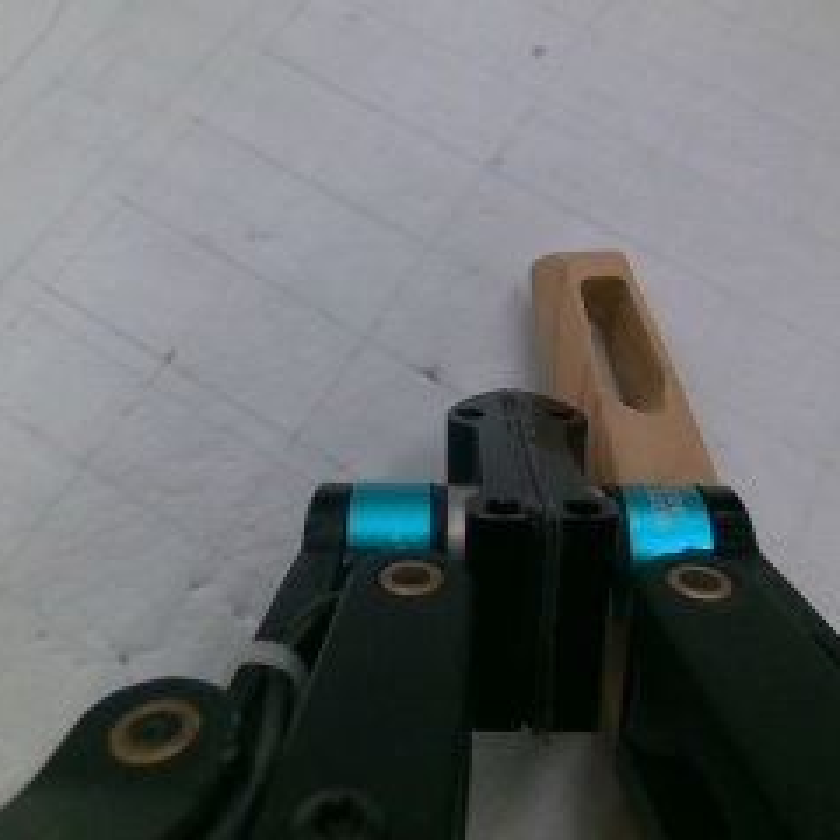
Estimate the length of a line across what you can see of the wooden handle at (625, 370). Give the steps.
Real span ~ 1.4 cm
Edge pixels: (561, 398), (667, 353)
Span in the image = sqrt((667 - 561)**2 + (398 - 353)**2) = 115 px
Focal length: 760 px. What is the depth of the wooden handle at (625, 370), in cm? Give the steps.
Depth = focal length * real span / span in the image = 760 * 1.4 / 115 = 9.3 cm
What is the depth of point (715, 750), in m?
0.05
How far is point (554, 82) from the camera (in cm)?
13.9
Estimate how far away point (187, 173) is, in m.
0.13
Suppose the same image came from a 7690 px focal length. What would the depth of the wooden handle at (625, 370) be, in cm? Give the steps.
Depth = focal length * real span / span in the image = 7690 * 1.4 / 115 = 93.6 cm
